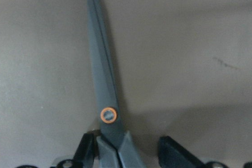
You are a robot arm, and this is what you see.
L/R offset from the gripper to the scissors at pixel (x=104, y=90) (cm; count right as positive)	-1.6
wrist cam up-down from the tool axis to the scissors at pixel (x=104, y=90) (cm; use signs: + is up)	5.7
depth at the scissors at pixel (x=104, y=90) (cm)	13.6
